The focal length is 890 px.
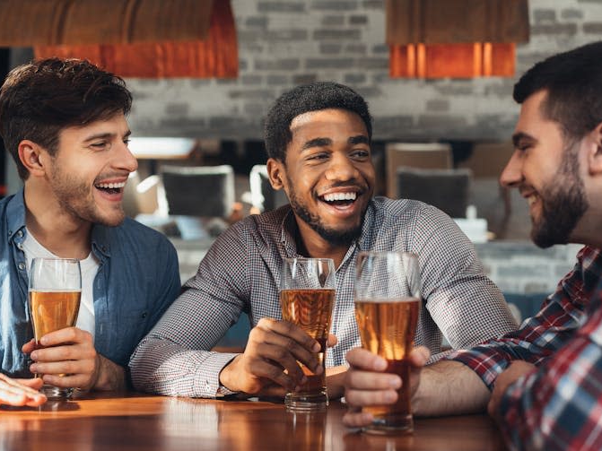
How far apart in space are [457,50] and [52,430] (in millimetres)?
2565

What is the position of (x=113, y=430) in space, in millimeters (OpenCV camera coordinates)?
(-260, 285, 1241)

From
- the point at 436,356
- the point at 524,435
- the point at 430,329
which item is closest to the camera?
the point at 524,435

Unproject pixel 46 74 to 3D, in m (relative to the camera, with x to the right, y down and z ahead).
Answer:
(-0.58, -0.35, 2.05)

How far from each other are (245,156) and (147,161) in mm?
690

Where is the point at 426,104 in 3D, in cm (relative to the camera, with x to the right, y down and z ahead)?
(84, -81, 600)

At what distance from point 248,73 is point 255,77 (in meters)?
0.05

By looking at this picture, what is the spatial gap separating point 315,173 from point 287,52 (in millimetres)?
4253

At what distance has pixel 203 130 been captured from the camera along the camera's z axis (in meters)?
6.16

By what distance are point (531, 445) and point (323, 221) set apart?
3.26 ft

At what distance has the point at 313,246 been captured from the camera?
6.82 ft

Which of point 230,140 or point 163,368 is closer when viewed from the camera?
point 163,368

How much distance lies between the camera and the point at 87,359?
1590 mm

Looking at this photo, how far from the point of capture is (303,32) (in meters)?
6.09

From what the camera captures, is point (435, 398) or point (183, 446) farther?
point (435, 398)

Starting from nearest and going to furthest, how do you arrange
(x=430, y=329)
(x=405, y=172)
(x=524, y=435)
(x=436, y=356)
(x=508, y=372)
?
1. (x=524, y=435)
2. (x=508, y=372)
3. (x=436, y=356)
4. (x=430, y=329)
5. (x=405, y=172)

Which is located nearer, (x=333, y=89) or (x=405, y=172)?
(x=333, y=89)

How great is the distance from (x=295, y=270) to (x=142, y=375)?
0.52m

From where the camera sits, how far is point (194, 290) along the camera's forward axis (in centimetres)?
200

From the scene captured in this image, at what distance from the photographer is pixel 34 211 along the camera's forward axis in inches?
82.5

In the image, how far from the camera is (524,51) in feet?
19.4

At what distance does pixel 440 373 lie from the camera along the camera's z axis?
1416 mm

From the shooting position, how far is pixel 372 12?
6.03 meters
